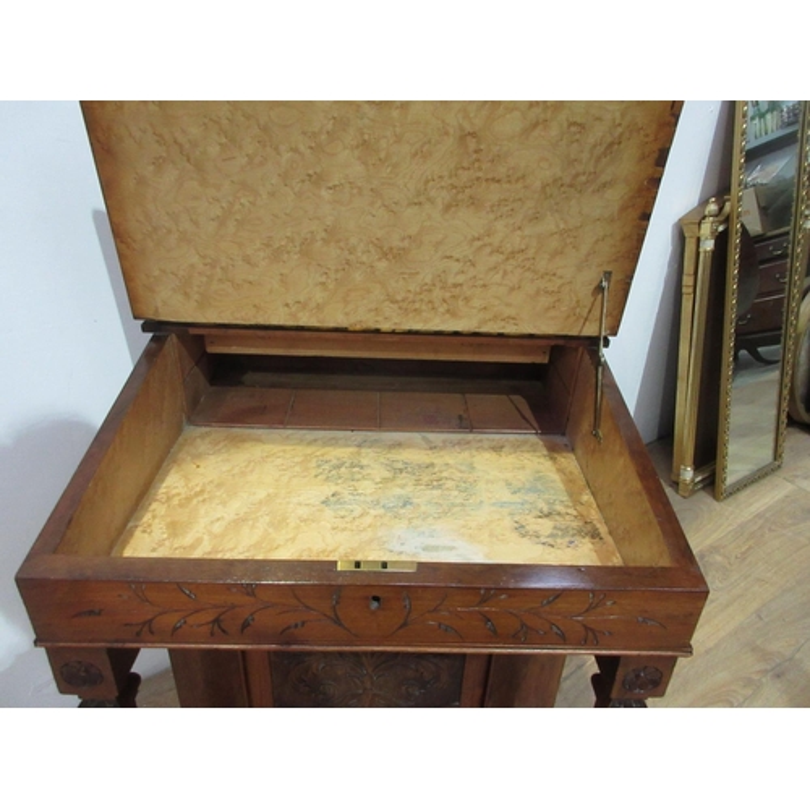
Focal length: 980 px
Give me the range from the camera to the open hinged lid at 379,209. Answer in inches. Estimated at 35.7 in.
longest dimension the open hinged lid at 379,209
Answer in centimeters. It's about 50.0 cm long.
